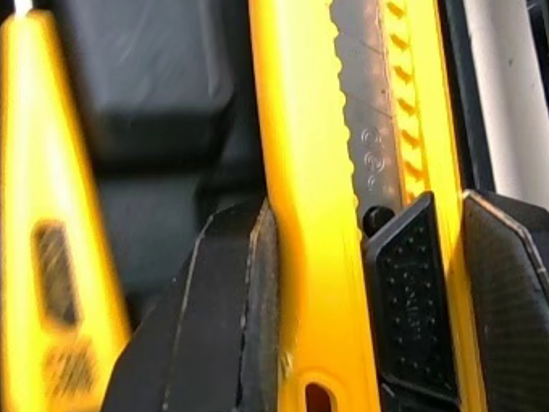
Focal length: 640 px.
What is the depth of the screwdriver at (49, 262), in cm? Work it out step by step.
Physical size ≈ 1.4 cm
Endpoints: (3, 263), (112, 262)
Apparent size = √((112 − 3)² + (263 − 262)²) = 109 px
Distance from the camera = focal length × physical size / apparent size = 640 × 1.4 / 109 = 8.2 cm
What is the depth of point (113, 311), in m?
0.088
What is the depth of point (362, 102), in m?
0.100
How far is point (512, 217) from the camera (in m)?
0.081
